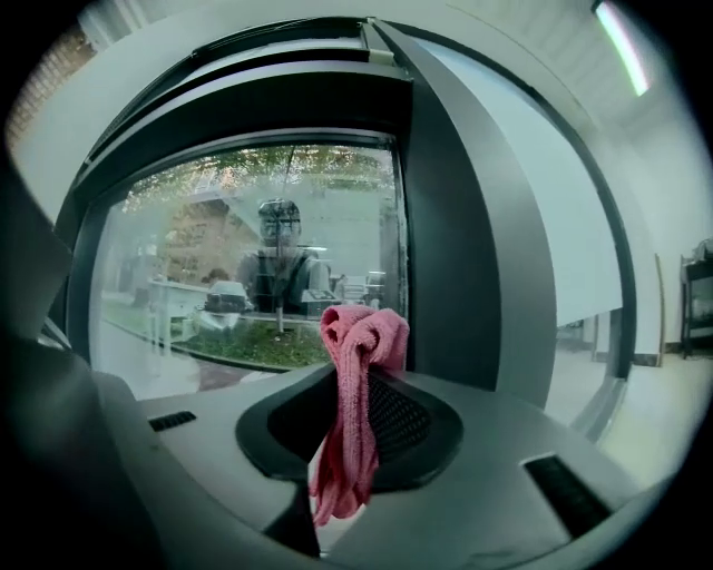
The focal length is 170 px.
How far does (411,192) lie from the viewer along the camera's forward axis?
6.14 inches

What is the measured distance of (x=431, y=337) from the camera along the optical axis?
117 mm

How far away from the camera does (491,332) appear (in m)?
0.065

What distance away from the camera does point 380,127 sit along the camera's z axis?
6.80 inches

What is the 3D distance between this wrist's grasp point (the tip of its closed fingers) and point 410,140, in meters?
0.222

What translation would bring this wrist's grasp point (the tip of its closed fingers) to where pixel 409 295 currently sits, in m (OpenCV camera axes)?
(0.060, -0.040, 0.049)

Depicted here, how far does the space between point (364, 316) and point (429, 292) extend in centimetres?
5.9

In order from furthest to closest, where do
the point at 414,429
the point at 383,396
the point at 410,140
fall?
1. the point at 410,140
2. the point at 383,396
3. the point at 414,429

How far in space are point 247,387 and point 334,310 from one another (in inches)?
2.49

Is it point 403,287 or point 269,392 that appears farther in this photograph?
point 403,287

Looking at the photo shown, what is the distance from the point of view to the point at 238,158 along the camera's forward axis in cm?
19.7

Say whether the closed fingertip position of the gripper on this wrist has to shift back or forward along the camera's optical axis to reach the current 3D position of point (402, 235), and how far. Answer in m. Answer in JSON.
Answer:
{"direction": "forward", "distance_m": 0.063}

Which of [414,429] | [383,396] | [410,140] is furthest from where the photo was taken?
[410,140]

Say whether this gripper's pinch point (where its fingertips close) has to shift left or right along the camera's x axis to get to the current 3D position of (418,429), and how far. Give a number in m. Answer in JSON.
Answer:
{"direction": "right", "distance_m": 0.032}

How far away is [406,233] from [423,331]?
9.9 centimetres

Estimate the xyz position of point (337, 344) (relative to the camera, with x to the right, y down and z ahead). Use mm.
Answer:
(-11, 38, 99)

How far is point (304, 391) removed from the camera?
0.070 m

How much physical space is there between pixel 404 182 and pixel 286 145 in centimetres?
18.1

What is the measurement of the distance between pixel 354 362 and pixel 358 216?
16.7 cm

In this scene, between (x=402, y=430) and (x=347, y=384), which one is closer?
(x=402, y=430)

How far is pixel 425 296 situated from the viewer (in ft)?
0.432

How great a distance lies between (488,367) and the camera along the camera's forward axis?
6.3 centimetres

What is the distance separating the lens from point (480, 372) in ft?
0.221

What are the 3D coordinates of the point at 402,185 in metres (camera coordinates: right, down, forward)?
(0.056, -0.112, 0.174)

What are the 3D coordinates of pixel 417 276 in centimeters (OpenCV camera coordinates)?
(5.7, -0.5, 14.6)

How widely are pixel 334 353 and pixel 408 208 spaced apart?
0.155 m

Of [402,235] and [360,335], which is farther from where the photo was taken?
[402,235]
